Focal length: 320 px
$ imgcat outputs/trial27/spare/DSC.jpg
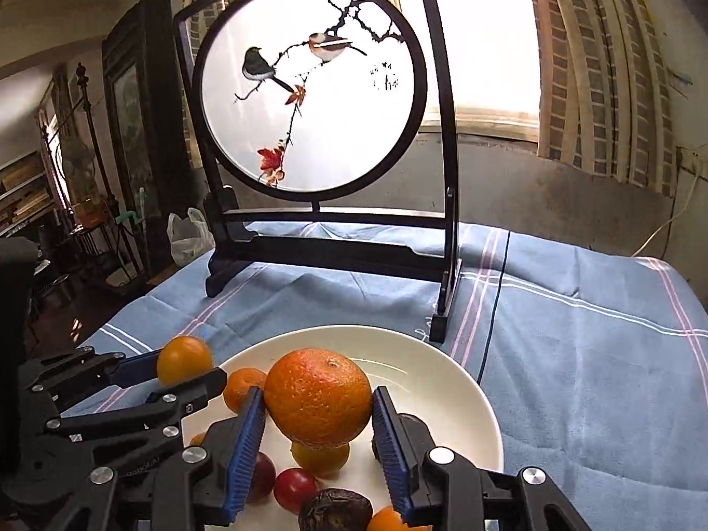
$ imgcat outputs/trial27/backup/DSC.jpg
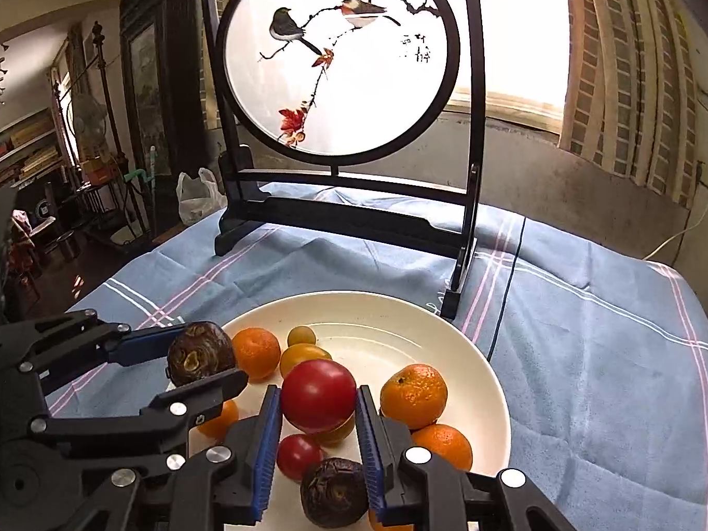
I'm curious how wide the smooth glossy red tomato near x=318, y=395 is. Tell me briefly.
Best guess: 2.7 centimeters.
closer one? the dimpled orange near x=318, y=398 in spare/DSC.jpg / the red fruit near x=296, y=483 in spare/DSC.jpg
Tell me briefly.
That would be the dimpled orange.
